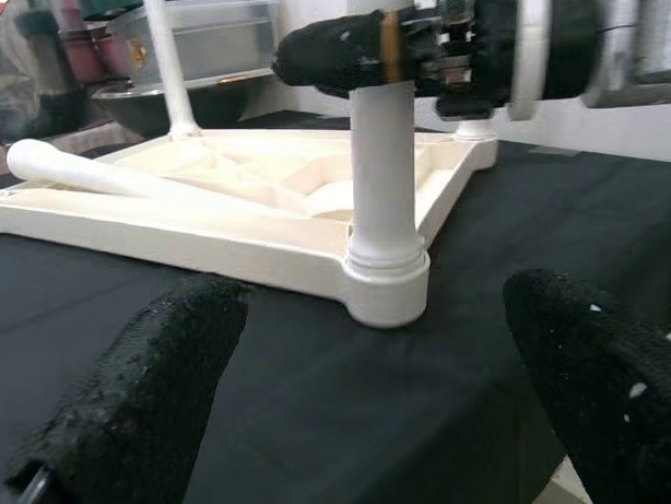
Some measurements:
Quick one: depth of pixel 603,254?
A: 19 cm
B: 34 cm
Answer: B
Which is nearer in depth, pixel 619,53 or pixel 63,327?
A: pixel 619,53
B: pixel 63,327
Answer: A
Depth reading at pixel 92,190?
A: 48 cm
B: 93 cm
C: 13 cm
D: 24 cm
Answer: A
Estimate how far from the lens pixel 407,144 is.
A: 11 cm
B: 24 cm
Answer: B
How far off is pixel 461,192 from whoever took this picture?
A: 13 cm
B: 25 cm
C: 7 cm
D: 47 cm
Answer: D
